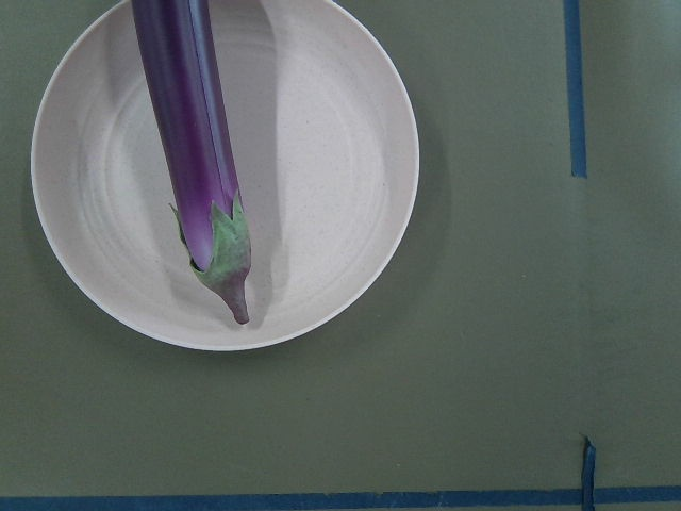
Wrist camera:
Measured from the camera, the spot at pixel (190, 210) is 27.2 centimetres away.
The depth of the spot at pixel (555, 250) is 32.0 centimetres.
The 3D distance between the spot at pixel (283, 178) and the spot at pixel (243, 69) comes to 7.6 centimetres.
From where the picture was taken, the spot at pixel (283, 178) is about 31.6 centimetres away.
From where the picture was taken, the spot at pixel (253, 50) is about 32.1 centimetres away.
